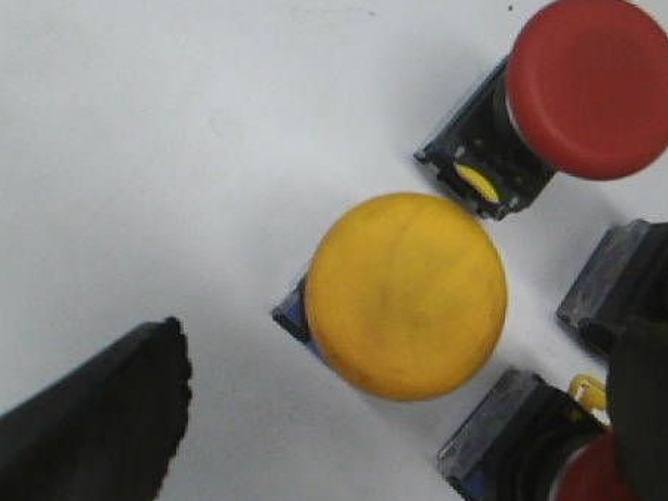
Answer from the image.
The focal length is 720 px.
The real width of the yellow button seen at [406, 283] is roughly 0.038 m.
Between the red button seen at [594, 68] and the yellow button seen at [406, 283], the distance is 0.058 m.
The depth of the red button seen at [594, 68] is 0.147 m.
